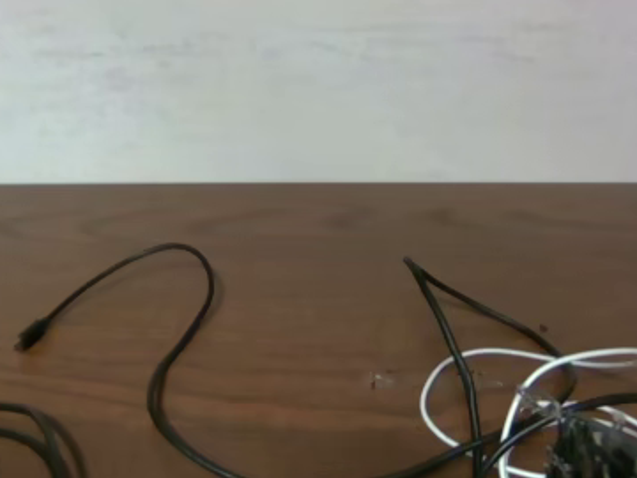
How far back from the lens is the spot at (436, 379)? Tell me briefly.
The z-distance from the camera to the spot at (436, 379) is 353 millimeters.

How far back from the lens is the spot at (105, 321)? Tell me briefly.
The z-distance from the camera to the spot at (105, 321) is 398 millimeters.

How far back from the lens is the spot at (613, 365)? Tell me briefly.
The z-distance from the camera to the spot at (613, 365) is 369 millimeters.

